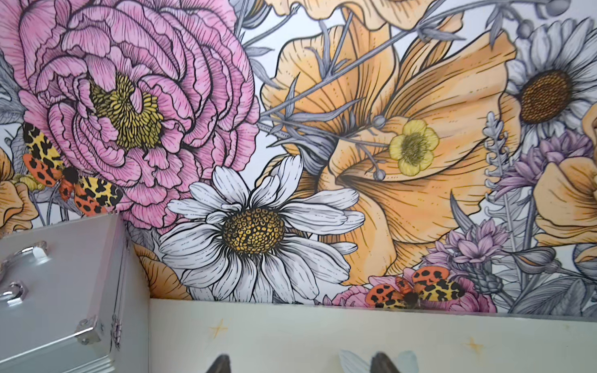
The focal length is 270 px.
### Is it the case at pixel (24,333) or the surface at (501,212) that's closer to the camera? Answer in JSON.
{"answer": "case at pixel (24,333)"}

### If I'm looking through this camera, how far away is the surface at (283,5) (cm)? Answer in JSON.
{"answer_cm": 30.8}

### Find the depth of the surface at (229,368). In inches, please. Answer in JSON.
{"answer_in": 3.5}

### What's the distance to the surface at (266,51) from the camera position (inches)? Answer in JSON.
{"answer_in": 12.9}

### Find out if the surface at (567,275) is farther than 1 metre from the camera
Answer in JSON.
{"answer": false}

